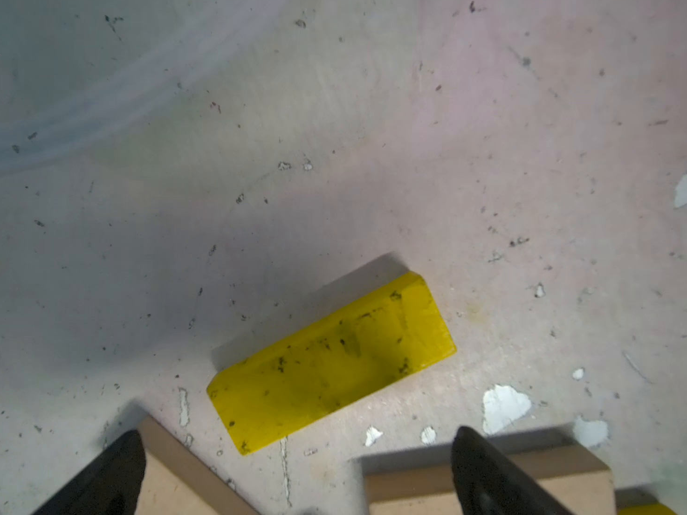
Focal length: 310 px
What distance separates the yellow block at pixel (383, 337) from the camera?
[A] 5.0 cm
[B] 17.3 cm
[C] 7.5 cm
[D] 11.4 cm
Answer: D
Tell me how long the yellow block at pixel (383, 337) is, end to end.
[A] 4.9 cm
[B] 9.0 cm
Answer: B
